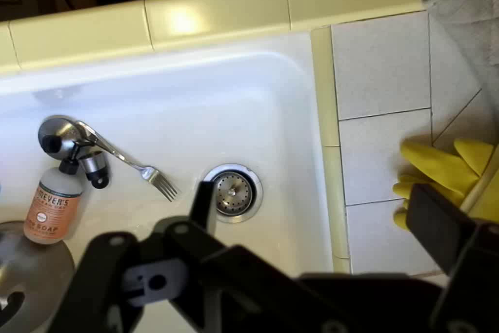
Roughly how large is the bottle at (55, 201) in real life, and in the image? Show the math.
Actual size ≈ 15.3 cm
Edges: (41, 243), (71, 158)
Size in the image = √((71 - 41)² + (243 - 158)²) = 90 px
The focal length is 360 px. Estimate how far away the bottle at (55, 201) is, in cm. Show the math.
Distance = focal length × actual size / size in the image = 360 × 15.3 / 90 = 61.2 cm
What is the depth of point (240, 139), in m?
0.603
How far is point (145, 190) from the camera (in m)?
0.630
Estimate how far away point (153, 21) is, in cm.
39.7
